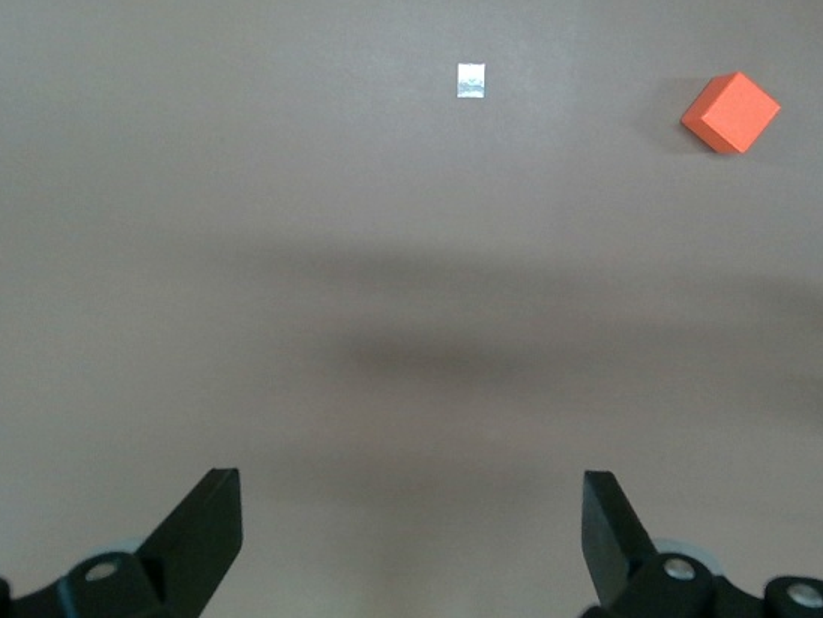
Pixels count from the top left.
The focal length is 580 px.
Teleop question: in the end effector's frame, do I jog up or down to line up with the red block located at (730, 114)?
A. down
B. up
B
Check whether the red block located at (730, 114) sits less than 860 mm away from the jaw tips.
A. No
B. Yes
B
